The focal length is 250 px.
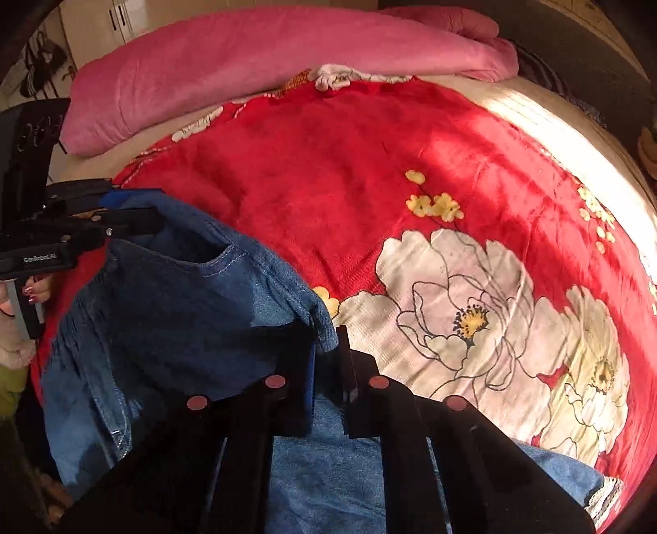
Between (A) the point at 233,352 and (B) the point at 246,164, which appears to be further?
(B) the point at 246,164

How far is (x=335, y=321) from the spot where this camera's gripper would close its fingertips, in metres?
0.015

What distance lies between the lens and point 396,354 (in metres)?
0.129

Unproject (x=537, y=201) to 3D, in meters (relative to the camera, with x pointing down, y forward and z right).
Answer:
(-0.070, 0.185, 0.217)

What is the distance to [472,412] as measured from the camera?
59mm

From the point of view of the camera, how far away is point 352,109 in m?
0.267

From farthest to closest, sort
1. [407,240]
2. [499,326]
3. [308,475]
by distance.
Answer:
[407,240], [499,326], [308,475]

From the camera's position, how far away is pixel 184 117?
35.7 centimetres

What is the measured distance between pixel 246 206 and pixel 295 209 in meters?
0.040

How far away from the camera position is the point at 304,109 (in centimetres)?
27.7

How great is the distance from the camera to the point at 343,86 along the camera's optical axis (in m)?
0.299

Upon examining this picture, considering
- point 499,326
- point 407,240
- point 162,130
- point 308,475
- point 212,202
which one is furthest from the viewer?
point 162,130

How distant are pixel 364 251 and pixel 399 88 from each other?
301 mm

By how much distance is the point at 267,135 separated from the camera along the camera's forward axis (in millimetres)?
241

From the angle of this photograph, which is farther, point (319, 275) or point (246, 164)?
point (246, 164)

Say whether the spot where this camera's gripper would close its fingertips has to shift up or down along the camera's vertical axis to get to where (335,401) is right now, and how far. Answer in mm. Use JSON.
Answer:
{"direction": "down", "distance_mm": 28}

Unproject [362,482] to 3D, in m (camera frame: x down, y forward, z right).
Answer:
(0.108, 0.093, 0.018)

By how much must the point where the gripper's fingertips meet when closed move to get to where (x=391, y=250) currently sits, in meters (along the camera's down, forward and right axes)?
(-0.049, 0.031, 0.041)

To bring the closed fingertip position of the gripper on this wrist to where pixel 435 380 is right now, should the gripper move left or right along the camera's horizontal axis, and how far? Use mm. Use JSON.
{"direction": "right", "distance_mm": 58}

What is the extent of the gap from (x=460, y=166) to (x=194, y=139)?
29.4 cm

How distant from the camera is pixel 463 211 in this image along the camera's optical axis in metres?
0.177

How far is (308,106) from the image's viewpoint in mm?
281

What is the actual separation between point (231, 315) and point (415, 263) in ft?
0.375

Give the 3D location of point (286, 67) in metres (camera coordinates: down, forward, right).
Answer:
(-0.354, 0.334, -0.071)

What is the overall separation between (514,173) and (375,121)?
0.168m

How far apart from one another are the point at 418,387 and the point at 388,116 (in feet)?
0.918
